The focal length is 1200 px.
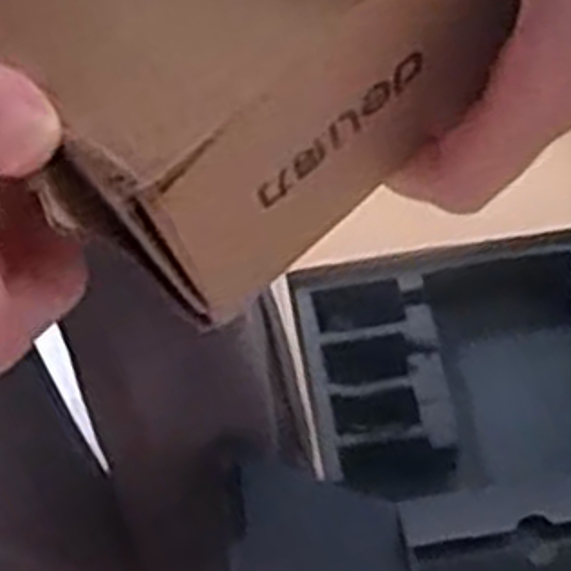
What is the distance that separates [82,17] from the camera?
0.243m

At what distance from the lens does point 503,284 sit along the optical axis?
1.081 metres

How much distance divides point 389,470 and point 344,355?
0.363 ft

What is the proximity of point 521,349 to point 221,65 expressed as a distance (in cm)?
86.6

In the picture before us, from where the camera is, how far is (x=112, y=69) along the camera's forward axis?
0.766 feet

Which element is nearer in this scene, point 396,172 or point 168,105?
point 168,105

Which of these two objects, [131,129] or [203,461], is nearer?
[131,129]

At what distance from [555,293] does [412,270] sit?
0.427 ft

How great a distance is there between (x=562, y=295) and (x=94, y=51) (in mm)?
875

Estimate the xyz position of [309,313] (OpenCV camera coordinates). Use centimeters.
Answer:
(2.1, 2.4, 103.9)

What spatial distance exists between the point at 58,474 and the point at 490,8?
1.840ft

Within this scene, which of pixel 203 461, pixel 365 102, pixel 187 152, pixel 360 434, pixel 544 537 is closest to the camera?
pixel 187 152

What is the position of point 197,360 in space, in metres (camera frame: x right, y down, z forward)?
(-0.044, 0.038, 0.617)

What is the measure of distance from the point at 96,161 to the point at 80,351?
0.502m

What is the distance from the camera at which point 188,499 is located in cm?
73.8

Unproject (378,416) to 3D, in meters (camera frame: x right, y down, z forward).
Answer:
(0.077, 0.109, 0.995)

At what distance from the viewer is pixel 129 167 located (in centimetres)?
22.2

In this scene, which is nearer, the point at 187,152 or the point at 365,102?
the point at 187,152

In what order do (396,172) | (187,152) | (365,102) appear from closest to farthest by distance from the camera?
(187,152) → (365,102) → (396,172)

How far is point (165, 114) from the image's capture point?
22.5 centimetres

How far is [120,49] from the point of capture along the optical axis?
23.6 cm

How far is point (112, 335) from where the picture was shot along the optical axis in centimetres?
66.7

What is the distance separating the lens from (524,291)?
3.520 feet
